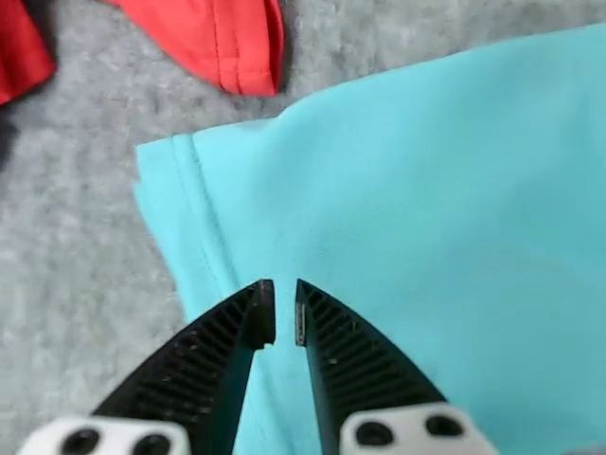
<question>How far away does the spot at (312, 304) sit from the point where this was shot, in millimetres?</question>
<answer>114 mm.</answer>
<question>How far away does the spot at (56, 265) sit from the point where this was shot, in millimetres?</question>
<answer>155 mm.</answer>
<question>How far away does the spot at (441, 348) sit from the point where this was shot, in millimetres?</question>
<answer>147 mm.</answer>
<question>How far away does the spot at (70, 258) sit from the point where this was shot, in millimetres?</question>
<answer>155 mm.</answer>
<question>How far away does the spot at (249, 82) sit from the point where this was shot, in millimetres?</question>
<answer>138 mm.</answer>
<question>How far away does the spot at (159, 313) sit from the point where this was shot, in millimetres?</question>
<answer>155 mm.</answer>
